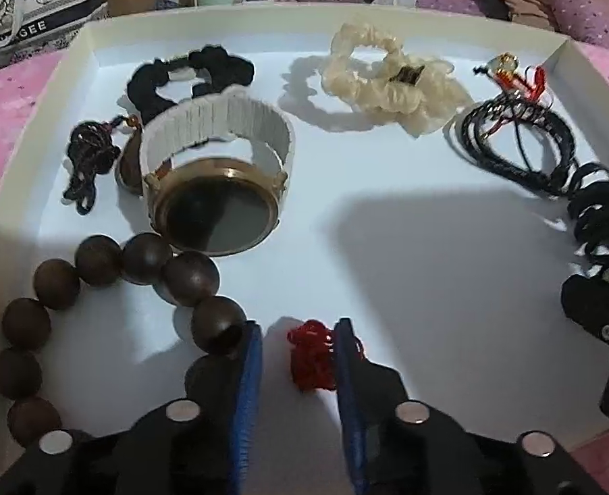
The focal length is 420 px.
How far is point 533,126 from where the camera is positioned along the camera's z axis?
21.6 cm

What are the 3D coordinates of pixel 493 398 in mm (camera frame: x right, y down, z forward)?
(69, 55, 135)

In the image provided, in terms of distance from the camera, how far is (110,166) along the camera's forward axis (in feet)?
0.568

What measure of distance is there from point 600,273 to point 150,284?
0.190 m

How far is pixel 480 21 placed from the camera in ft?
0.735

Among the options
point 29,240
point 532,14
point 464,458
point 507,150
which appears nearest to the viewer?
point 464,458

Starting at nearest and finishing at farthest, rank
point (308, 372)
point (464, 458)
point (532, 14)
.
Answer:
point (464, 458) → point (308, 372) → point (532, 14)

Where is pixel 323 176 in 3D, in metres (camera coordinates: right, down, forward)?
(0.008, -0.031, 0.183)

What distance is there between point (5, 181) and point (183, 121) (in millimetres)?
80

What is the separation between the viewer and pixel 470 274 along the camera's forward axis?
0.161 metres

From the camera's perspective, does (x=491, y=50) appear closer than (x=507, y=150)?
No

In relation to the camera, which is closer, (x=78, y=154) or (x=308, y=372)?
(x=308, y=372)

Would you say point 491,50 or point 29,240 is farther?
point 491,50

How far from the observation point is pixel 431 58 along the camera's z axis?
0.243m

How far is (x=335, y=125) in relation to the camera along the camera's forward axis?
0.661 ft

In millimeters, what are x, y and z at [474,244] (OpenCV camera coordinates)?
(73, -1, 169)

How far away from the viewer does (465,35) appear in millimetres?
232

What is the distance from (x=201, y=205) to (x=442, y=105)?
0.438 ft

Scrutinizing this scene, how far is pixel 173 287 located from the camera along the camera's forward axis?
0.136m

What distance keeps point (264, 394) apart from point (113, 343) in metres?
0.058

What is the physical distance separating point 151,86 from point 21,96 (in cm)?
9.7

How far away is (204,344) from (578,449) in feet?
0.479

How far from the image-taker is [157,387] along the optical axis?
0.131m
